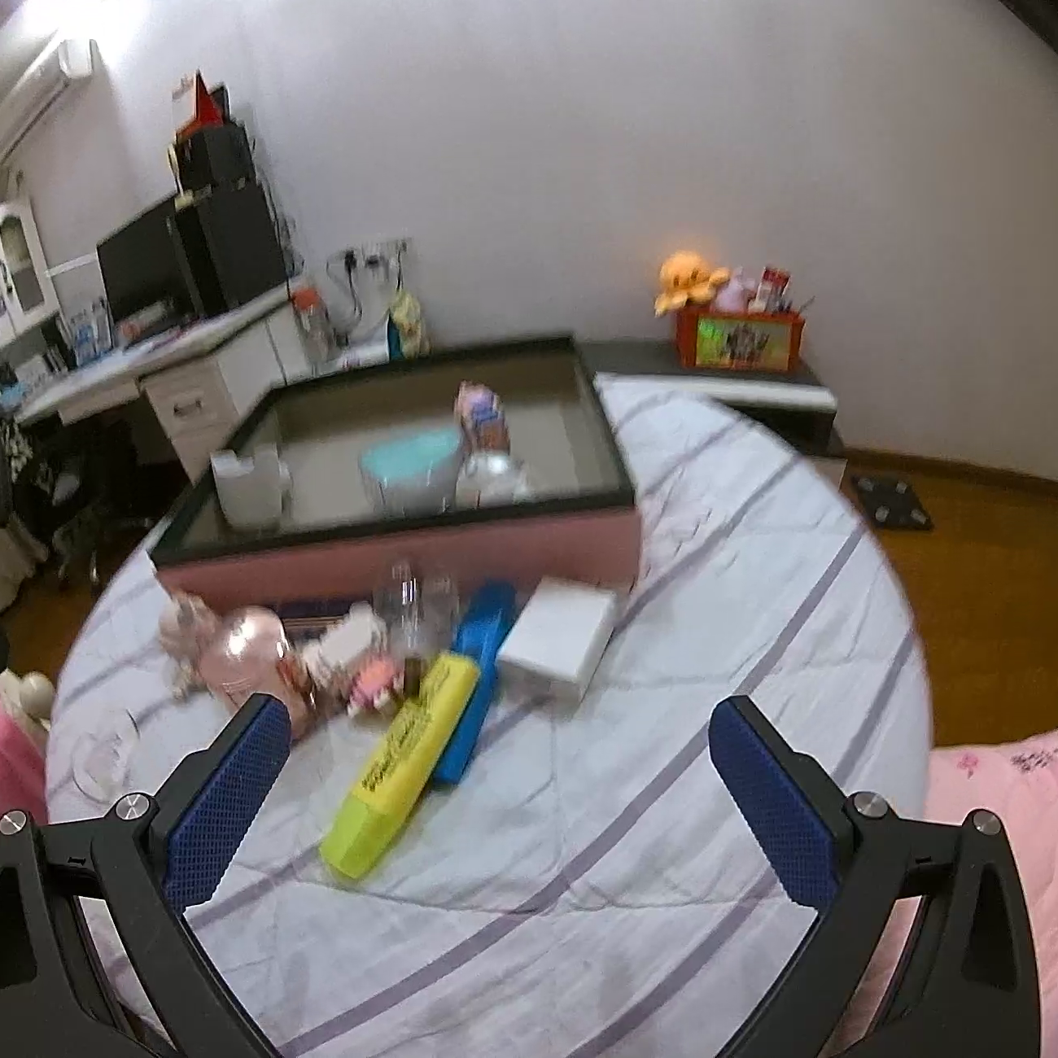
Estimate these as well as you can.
Question: If a strip of tape covers one side edge of the picture far enough to hide the white charger block at pixel (x=553, y=648) but not the yellow highlighter at pixel (x=382, y=798), which edge is it on: right or left?
(A) left
(B) right
Answer: B

Question: Suppose a robot labels objects in order along a horizontal pass, and the yellow highlighter at pixel (x=382, y=798) gets an earlier label than the white charger block at pixel (x=553, y=648). Did it start at the left or right?
(A) left
(B) right
Answer: A

